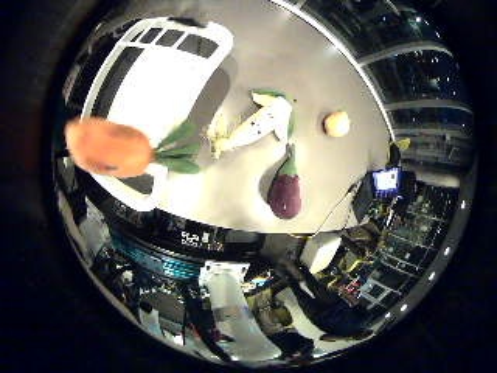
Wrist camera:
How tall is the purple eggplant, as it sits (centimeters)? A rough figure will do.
approximately 8 cm
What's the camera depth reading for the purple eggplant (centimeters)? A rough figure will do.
approximately 28 cm
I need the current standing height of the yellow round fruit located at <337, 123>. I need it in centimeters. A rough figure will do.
approximately 8 cm
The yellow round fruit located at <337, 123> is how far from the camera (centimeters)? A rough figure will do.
approximately 34 cm
